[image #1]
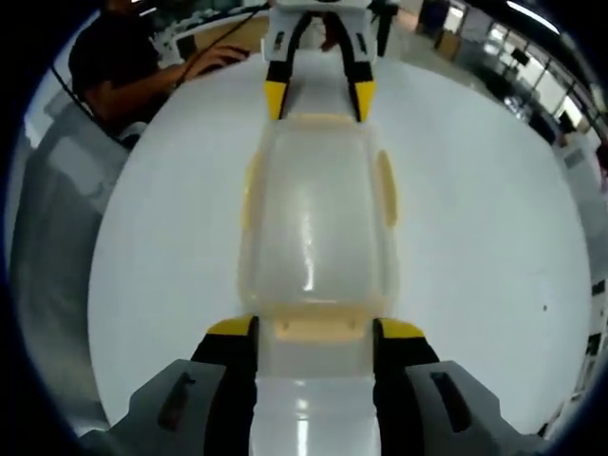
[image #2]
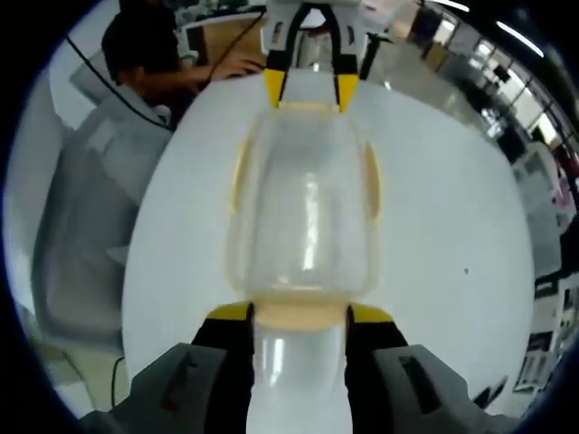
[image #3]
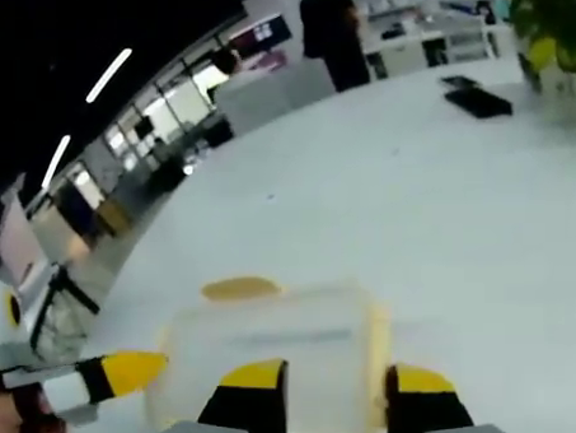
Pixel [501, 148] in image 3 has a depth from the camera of 263 millimetres.
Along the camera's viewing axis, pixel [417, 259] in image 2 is 246 millimetres out.
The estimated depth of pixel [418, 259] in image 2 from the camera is 246 millimetres.
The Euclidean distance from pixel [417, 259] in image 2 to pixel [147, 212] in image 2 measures 427 millimetres.
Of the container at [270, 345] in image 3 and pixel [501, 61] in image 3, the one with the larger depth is pixel [501, 61] in image 3.
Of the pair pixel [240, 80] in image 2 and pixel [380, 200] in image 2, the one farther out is pixel [240, 80] in image 2.
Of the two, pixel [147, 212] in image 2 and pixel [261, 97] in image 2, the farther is pixel [261, 97] in image 2.
